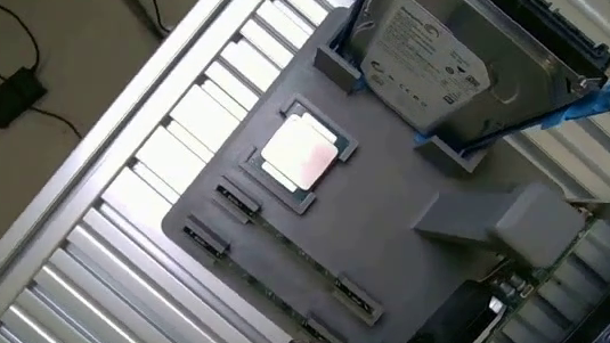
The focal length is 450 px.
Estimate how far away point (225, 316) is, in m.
0.335
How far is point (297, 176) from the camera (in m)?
0.307
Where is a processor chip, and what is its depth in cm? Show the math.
Location: (301, 152)
Endpoints: (282, 174), (321, 125)
Apparent span = √((321 − 282)² + (174 − 125)²) = 63 px
Actual span ≈ 4.3 cm
Distance from the camera = focal length × actual span ÷ apparent span = 450 × 4.3 ÷ 63 = 30.7 cm
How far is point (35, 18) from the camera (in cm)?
119.1
